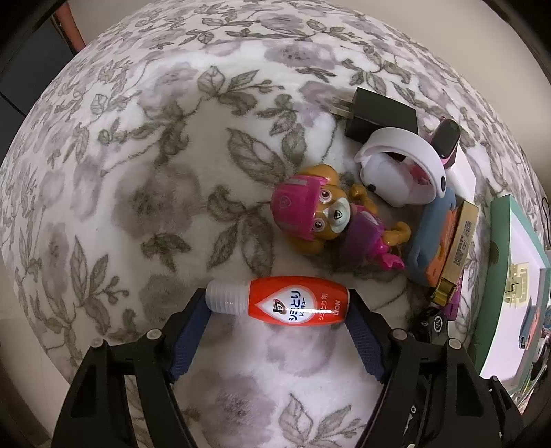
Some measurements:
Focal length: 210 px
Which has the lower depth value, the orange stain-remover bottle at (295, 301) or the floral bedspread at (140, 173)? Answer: orange stain-remover bottle
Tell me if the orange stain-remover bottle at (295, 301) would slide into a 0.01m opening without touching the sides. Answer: no
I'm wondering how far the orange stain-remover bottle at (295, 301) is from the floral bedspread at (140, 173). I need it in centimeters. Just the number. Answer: 13.4
